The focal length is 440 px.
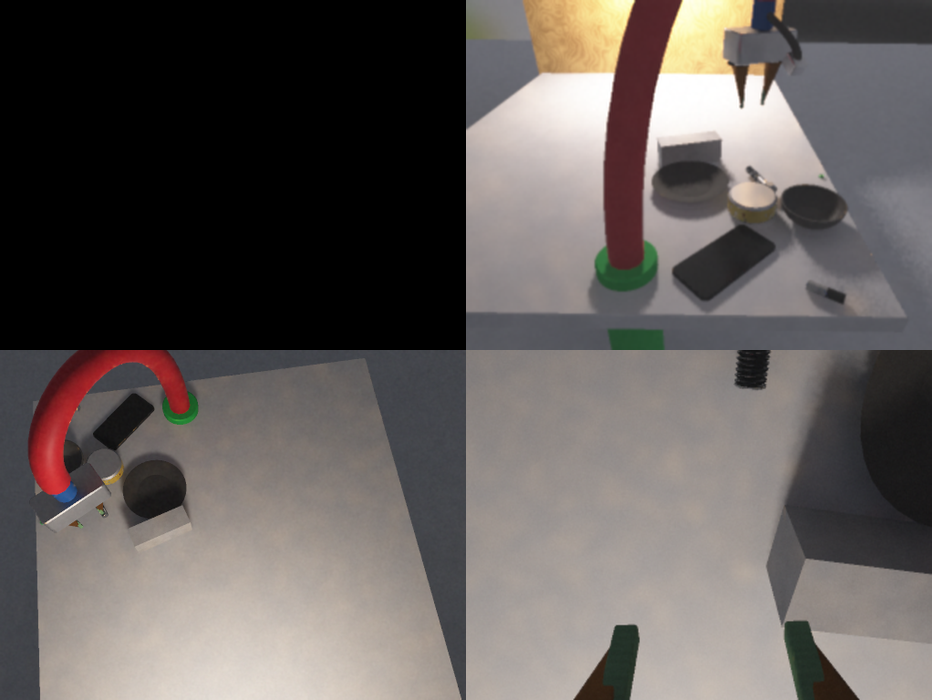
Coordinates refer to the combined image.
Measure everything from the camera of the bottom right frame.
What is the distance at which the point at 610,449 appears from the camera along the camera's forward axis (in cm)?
23.9

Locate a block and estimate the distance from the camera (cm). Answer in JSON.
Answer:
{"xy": [892, 579], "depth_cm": 22.1}

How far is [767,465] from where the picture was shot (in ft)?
0.809

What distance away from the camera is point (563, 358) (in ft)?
0.702

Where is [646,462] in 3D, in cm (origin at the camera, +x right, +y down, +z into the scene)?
(-2.9, -3.4, 24.4)

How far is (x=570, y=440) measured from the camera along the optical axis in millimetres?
236

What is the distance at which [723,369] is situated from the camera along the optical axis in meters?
0.219

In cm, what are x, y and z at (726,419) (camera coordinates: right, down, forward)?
(1.4, -5.6, 23.2)

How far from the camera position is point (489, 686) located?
13.19 inches

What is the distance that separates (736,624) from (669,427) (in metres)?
0.148

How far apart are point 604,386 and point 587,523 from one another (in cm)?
8.2

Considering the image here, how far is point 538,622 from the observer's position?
0.992 ft

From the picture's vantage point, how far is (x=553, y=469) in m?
0.244
